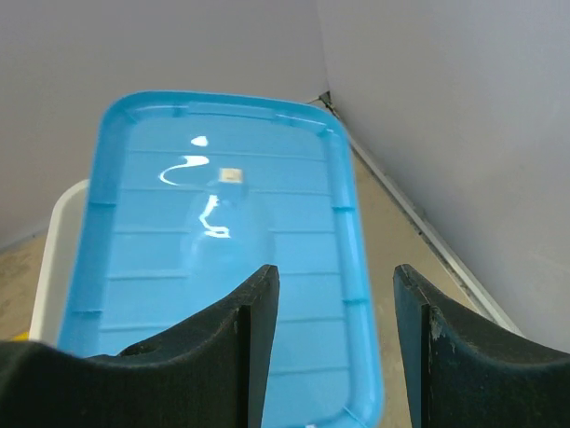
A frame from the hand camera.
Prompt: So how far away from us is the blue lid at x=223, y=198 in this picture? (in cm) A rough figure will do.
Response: about 36 cm

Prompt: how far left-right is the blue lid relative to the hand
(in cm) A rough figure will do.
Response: 10 cm left

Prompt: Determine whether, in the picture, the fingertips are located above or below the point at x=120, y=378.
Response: above

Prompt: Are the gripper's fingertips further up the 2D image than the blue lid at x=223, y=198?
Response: no

